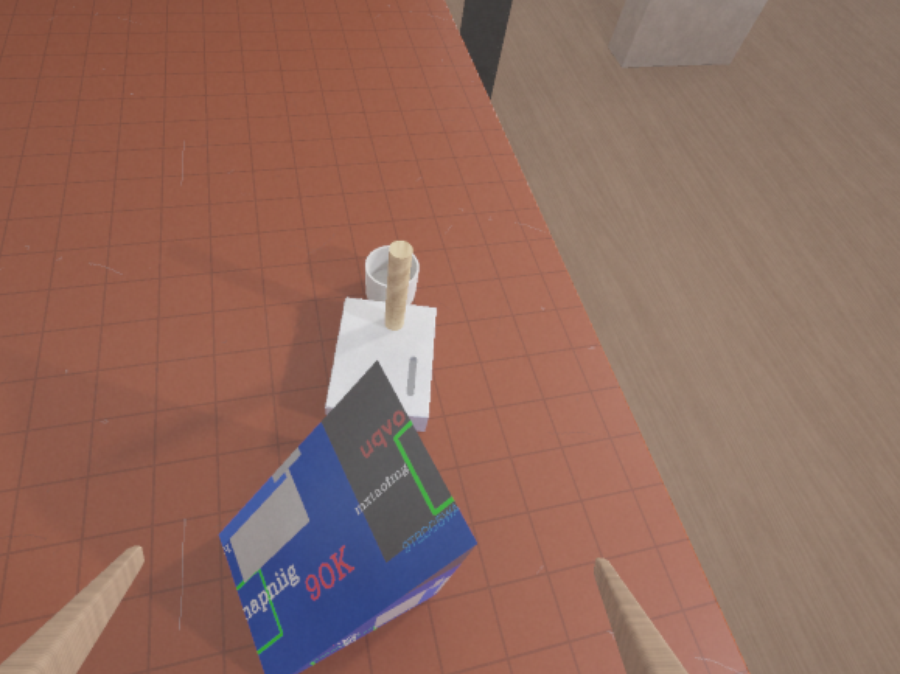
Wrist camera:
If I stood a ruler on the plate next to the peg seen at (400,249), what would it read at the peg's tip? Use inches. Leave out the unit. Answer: 2.3
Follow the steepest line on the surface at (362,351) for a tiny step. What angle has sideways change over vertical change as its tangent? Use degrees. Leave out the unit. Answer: 90
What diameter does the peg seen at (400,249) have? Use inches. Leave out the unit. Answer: 0.4
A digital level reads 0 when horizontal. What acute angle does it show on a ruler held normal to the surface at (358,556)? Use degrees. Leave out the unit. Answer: 36
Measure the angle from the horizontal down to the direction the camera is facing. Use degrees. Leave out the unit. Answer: 56
